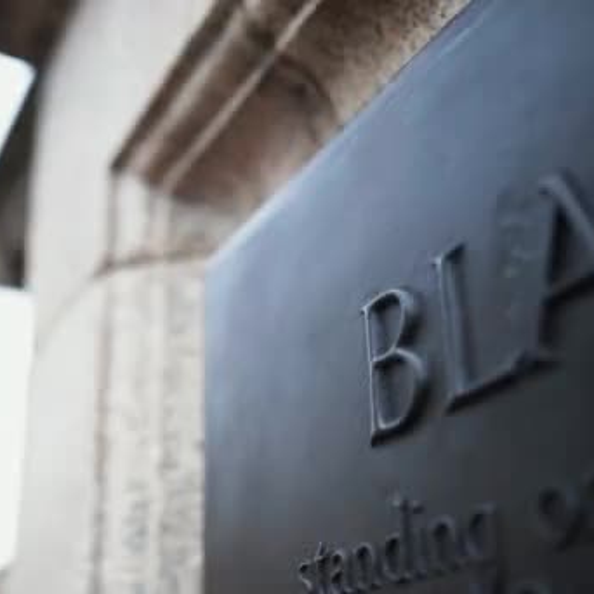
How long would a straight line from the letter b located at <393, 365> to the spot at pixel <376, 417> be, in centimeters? 1.9 cm.
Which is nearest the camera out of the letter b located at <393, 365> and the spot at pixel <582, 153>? The spot at pixel <582, 153>.
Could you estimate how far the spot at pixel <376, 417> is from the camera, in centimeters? 54.1 cm.
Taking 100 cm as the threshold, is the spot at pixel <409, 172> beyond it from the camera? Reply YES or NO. NO.
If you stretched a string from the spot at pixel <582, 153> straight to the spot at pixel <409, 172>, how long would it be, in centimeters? 9.4 cm.
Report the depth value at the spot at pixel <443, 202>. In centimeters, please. 52.5 cm.
